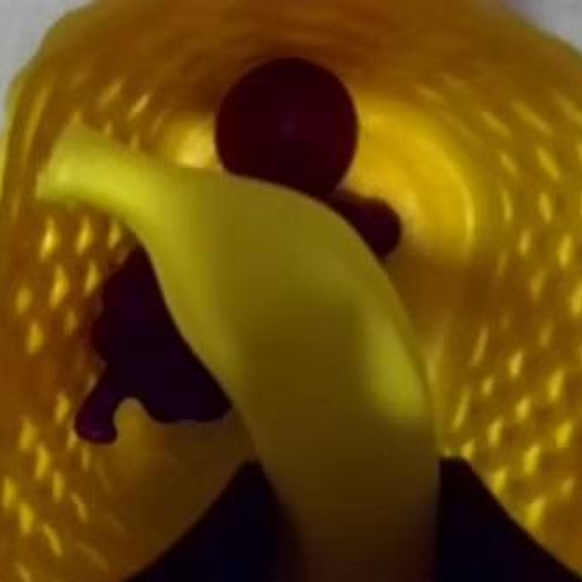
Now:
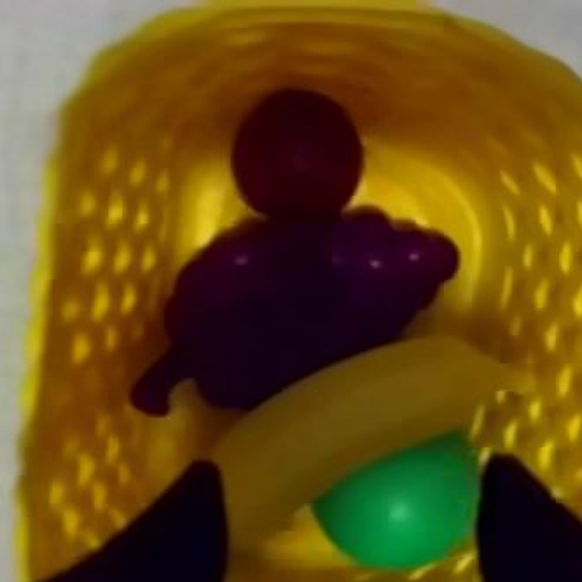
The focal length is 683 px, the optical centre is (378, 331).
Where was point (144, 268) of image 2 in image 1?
[109, 248]
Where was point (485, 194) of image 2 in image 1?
[480, 172]
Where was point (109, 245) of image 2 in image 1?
[69, 224]
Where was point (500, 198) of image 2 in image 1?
[497, 178]
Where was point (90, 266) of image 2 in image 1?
[47, 249]
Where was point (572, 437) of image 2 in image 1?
[560, 444]
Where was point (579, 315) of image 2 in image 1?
[576, 314]
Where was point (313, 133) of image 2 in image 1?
[297, 106]
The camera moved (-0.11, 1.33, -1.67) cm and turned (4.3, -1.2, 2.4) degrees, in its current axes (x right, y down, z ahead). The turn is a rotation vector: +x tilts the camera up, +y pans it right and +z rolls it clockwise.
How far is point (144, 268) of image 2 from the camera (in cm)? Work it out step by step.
In image 1: (109, 248)
Lens distortion: too large to triangulate
Depth ~ 21.1 cm
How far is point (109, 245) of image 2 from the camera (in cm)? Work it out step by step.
In image 1: (69, 224)
Lens distortion: too large to triangulate
Depth ~ 18.0 cm
